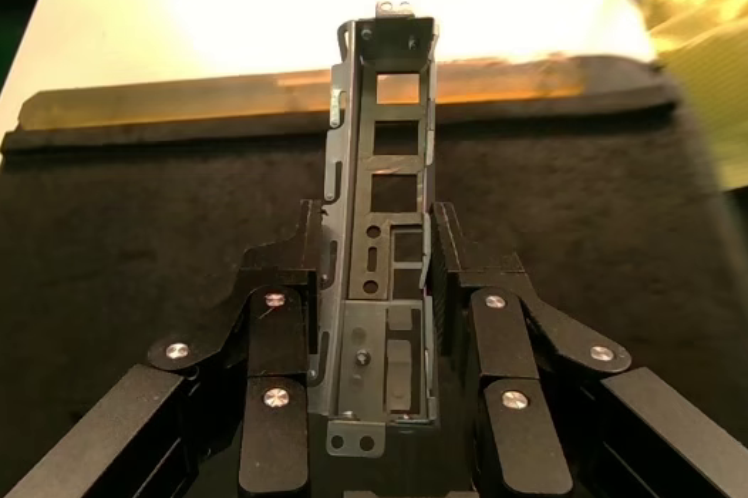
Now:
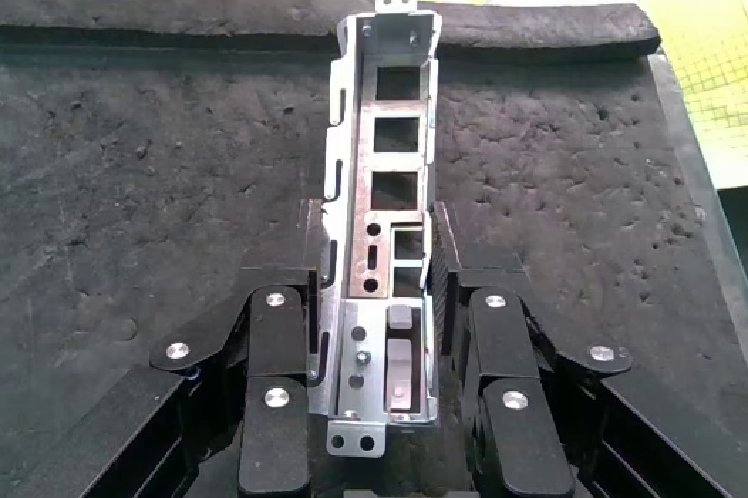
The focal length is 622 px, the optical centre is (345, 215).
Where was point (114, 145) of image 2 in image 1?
hidden
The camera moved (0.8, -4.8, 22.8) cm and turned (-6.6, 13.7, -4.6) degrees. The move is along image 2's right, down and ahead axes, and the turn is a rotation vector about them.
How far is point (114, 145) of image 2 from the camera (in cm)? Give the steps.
Match in image 1: hidden, so can't triangulate
Depth by eye ≈ 19.6 cm
